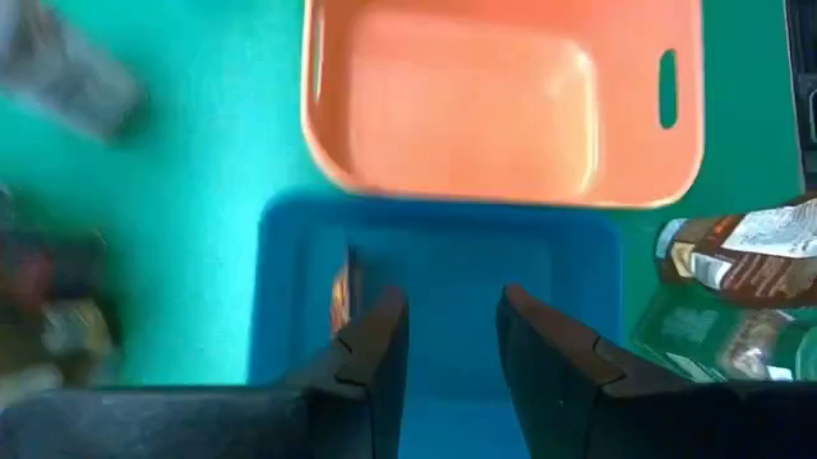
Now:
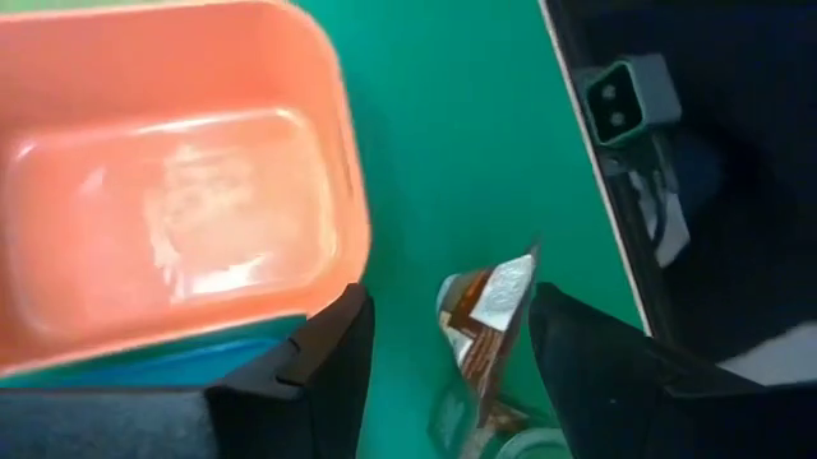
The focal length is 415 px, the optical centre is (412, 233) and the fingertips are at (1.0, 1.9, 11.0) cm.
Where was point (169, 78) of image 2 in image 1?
out of view
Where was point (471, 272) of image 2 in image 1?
[707, 217]
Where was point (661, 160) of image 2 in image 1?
out of view
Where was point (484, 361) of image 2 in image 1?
[757, 277]
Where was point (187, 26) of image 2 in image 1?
out of view
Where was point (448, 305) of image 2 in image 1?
[687, 238]
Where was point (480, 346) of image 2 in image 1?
[744, 268]
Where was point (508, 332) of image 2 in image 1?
[800, 255]
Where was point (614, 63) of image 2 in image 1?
out of view
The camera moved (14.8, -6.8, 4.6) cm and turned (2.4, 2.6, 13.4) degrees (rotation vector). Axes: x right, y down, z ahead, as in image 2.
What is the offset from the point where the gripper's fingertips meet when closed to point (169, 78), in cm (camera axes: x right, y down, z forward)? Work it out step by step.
Match in image 1: out of view, so can't triangulate
Estimated depth ~ 21.9 cm
Right of the camera ~ -13.0 cm
Down from the camera ~ -8.3 cm
Offset = (right, down, depth) - fingertips = (-13.0, -8.3, 21.9) - (1.0, 1.9, 11.0) = (-14.0, -10.2, 10.9) cm
Between the fingers? no
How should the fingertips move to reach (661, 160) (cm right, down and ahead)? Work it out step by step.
Match in image 1: out of view, so can't triangulate
Estimated depth ~ 26.4 cm
Right of the camera ~ 16.1 cm
Down from the camera ~ -4.7 cm
Offset = (right, down, depth) - fingertips = (16.1, -4.7, 26.4) - (1.0, 1.9, 11.0) = (15.1, -6.6, 15.4) cm
Between the fingers? no
